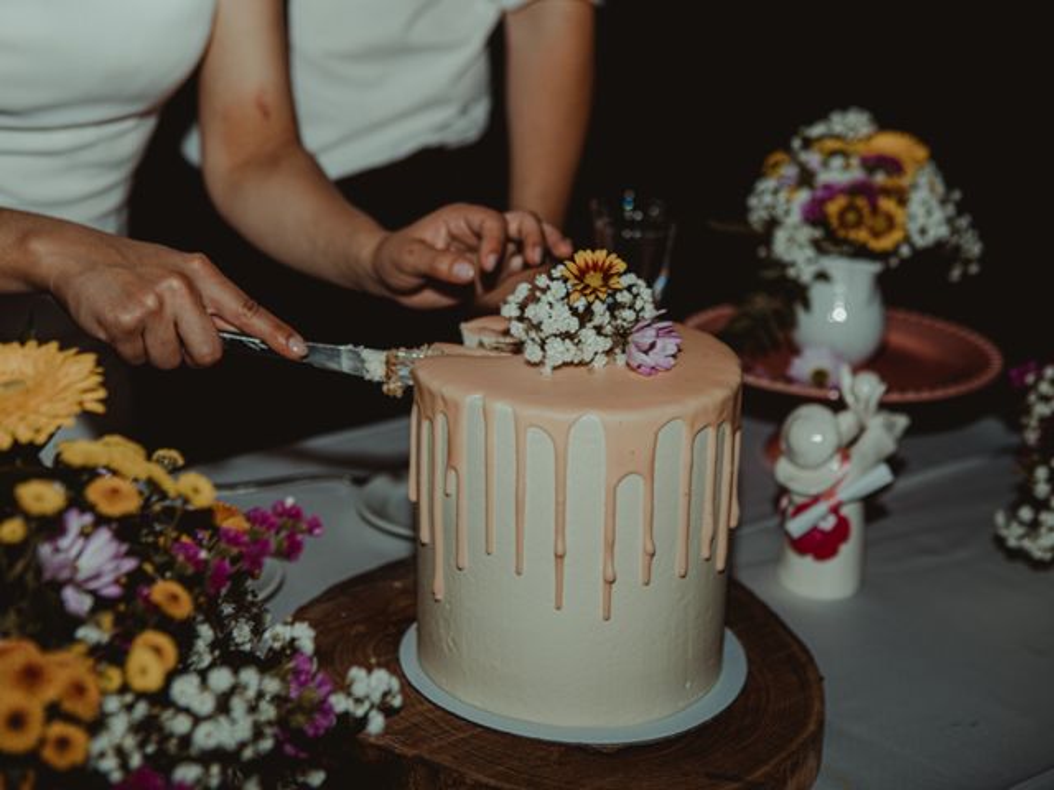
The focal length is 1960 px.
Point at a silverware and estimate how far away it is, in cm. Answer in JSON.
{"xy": [346, 359], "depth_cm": 108.5}
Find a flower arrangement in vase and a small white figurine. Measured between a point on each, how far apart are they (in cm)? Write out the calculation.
Flower arrangement in vase: pixel (853, 224), depth ≈ 146.3 cm
Small white figurine: pixel (832, 486), depth ≈ 121.3 cm
Gap across the image ≈ 19.2 cm
Depth gap = 146.3 - 121.3 = 25.0 cm
Total distance = √(gap across the image² + depth gap²) = √(19.2² + 25.0²) = 31.5 cm
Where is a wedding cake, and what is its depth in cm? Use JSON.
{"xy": [575, 504], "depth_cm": 103.0}
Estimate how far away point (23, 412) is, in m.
0.866
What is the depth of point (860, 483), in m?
1.205
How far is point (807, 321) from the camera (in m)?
1.474
